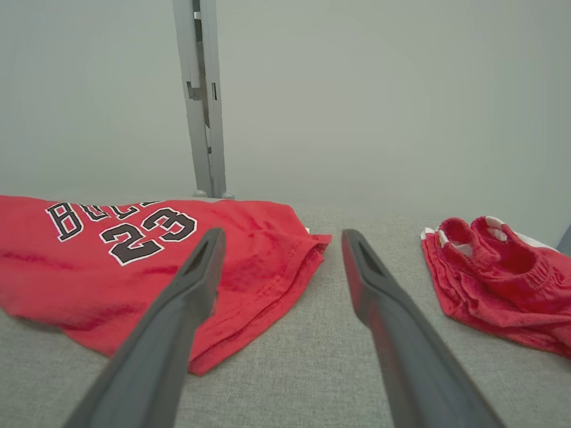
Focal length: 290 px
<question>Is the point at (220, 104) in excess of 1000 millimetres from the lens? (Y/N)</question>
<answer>N.</answer>
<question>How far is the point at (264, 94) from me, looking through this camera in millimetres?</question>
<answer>643</answer>
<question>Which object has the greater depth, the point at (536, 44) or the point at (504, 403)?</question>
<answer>point at (536, 44)</answer>
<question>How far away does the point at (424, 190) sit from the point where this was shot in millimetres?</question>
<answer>744</answer>
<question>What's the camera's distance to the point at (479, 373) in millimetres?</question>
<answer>219</answer>
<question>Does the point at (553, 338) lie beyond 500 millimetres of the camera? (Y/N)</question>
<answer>N.</answer>
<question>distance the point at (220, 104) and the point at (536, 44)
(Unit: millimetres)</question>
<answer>659</answer>
